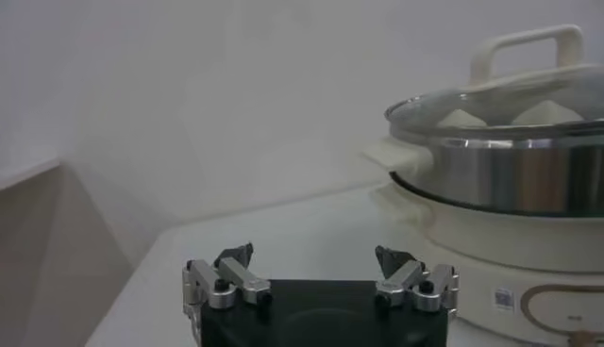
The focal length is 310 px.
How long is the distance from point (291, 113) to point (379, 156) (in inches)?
15.26

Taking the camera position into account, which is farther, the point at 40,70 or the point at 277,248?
the point at 40,70

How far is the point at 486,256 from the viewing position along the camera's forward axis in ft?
0.918

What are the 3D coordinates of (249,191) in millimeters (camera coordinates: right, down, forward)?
(-122, 38, 702)

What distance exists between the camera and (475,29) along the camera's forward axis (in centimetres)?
63.8

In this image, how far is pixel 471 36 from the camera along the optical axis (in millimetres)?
642

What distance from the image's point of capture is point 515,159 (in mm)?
229

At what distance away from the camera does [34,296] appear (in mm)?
721

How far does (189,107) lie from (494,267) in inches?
23.27

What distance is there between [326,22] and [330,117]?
19.1cm

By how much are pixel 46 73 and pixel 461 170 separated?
2.436 feet

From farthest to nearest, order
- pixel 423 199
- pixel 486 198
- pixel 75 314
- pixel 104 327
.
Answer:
pixel 75 314
pixel 104 327
pixel 423 199
pixel 486 198

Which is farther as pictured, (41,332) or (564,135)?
(41,332)

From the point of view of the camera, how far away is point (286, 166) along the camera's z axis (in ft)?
2.283

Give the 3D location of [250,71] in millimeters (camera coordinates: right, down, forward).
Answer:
(-109, -213, 635)

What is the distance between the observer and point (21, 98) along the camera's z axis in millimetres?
604

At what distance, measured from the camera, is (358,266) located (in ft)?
1.503

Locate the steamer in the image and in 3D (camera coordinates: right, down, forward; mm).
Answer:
(510, 178), at (158, 3, 236)
